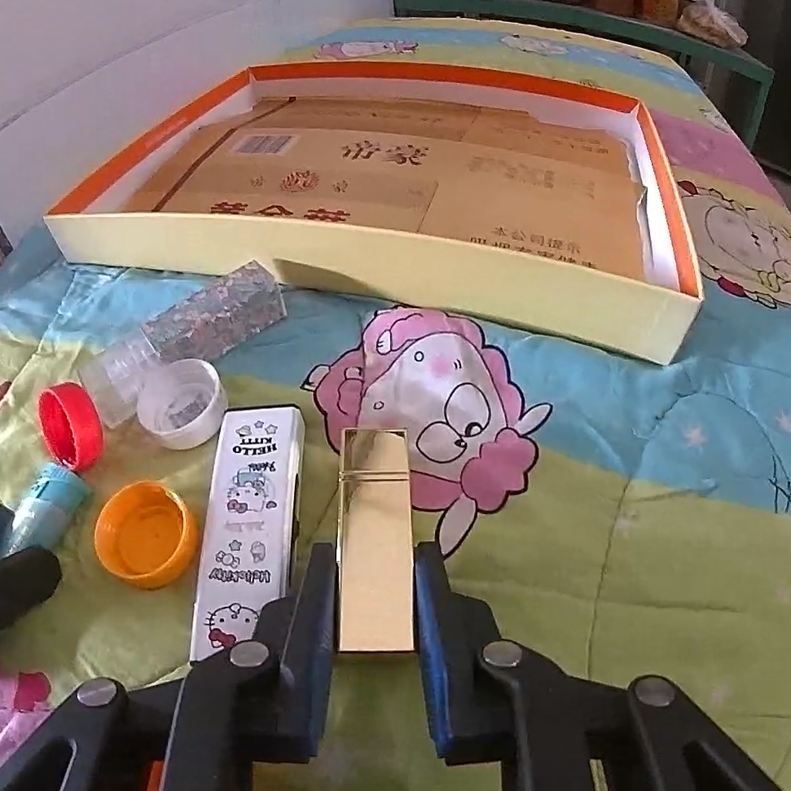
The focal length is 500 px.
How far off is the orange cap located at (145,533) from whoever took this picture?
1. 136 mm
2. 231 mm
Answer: 1
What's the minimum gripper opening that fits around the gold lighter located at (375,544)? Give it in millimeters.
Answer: 18 mm
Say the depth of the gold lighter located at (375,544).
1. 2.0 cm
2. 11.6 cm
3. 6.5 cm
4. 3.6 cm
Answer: 2
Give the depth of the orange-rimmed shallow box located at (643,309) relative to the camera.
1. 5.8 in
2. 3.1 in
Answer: 1
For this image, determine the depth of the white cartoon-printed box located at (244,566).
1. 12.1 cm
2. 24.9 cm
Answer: 1
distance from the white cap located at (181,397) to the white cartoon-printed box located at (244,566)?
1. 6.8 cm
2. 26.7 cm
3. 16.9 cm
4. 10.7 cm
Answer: 1
